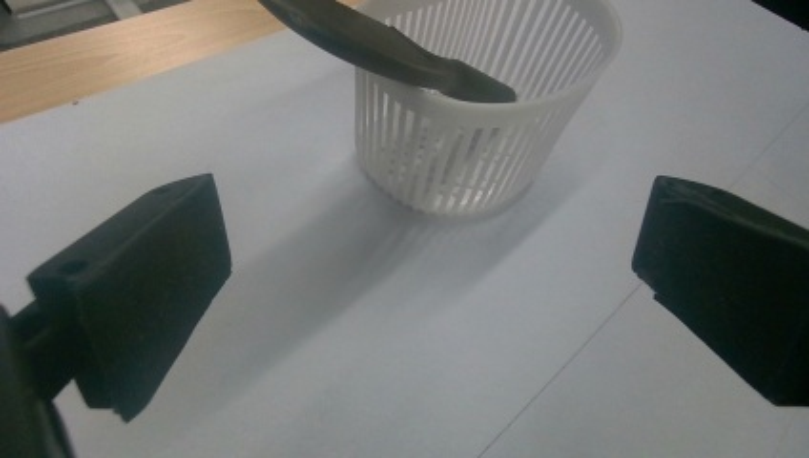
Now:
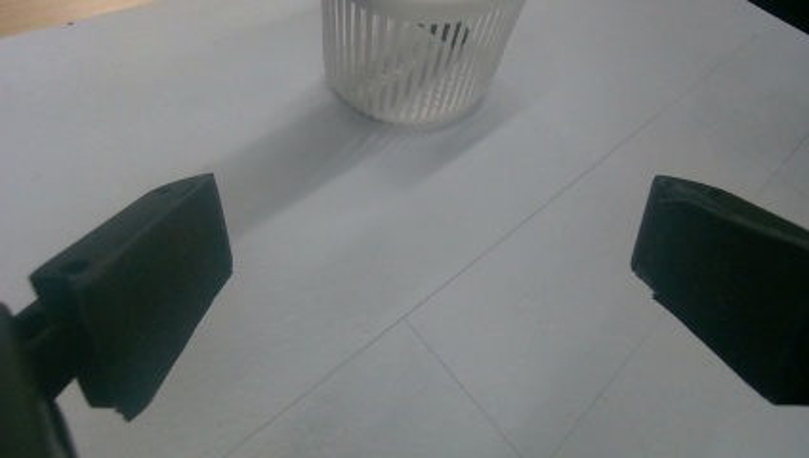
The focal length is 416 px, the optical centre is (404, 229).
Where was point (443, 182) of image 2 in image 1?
[495, 284]
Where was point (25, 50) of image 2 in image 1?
[25, 139]
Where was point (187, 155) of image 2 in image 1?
hidden
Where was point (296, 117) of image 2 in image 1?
[324, 207]
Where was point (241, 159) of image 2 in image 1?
[263, 266]
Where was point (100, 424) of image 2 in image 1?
out of view
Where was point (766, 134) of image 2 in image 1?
out of view
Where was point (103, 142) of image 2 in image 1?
hidden
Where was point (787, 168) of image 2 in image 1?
out of view
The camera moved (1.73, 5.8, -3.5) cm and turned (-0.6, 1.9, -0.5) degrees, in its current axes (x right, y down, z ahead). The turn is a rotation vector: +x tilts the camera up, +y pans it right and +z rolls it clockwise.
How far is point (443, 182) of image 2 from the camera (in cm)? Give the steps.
In image 1: (495, 284)
Lens distortion: small
Without the rotation = (495, 284) rotated by (0.6, -1.9, 0.5) degrees = (480, 280)
Parallax in y = 280 - 182 = 98 px
Pixels from centre = 280 - 229 = 51 px
Depth = (focal length × move down - pixels from centre × move ahead) / parallax = (416 × 5.8 - 51 × (-3.5)) / 98 = (2412.8 - (-178.5)) / 98 = 2591.3 / 98 = 26.4 cm
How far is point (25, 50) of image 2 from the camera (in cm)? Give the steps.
In image 1: (25, 139)
Lens distortion: small
Without the rotation = (25, 139) rotated by (0.6, -1.9, 0.5) degrees = (-1, 128)
Parallax in y = 128 - 50 = 78 px
Pixels from centre = 128 - 229 = -101 px
Depth = (focal length × move down - pixels from centre × move ahead) / parallax = (416 × 5.8 - (-101) × (-3.5)) / 78 = (2412.8 - 353.5) / 78 = 2059.3 / 78 = 26.4 cm
